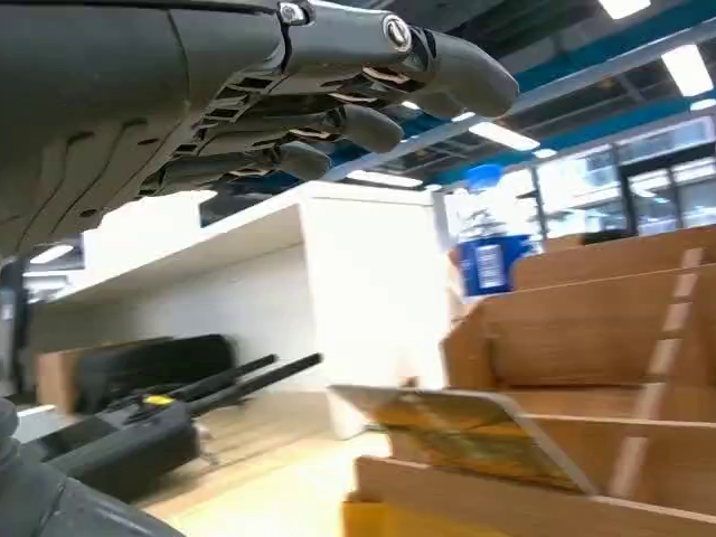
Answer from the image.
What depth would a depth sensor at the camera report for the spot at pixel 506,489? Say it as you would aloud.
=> thirteen centimetres
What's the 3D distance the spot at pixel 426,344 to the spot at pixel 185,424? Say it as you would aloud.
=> twenty-five centimetres
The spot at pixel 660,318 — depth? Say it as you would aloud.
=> twenty centimetres
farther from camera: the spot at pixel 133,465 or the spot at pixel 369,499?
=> the spot at pixel 133,465
